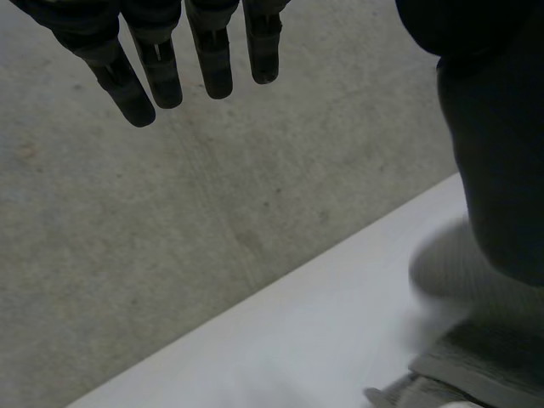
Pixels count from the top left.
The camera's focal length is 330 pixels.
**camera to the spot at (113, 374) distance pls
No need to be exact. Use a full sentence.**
Seen from the camera, the spot at (113, 374) lies at a depth of 57 cm.

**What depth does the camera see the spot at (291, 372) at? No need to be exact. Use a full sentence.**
The estimated depth of the spot at (291, 372) from the camera is 37 cm.

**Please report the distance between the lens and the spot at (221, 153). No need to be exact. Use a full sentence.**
The spot at (221, 153) has a depth from the camera of 67 cm.

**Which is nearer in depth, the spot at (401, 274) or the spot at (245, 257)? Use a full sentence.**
Of the spot at (401, 274) and the spot at (245, 257), nearest the camera position is the spot at (401, 274).

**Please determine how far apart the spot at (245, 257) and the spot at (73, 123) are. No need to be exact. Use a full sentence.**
The distance separating the spot at (245, 257) and the spot at (73, 123) is roughly 39 cm.

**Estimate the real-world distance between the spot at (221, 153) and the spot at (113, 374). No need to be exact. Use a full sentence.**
distance from the spot at (221, 153) to the spot at (113, 374) is roughly 45 cm

